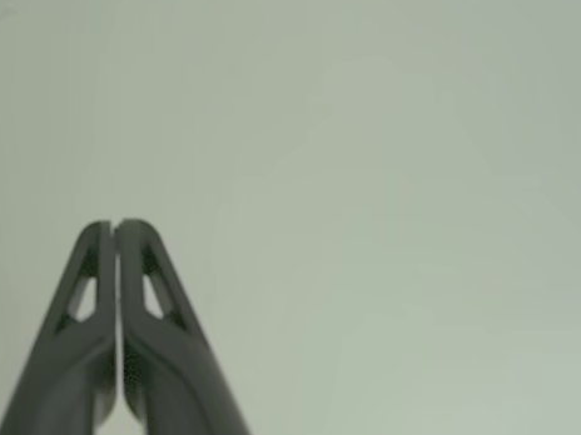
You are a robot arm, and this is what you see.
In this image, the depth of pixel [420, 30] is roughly 67.9 cm.
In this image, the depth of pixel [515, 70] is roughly 72.8 cm.
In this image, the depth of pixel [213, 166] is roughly 71.3 cm.
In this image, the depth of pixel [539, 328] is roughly 95.6 cm.
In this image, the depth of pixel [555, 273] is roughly 89.9 cm.
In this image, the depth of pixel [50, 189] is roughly 68.0 cm.
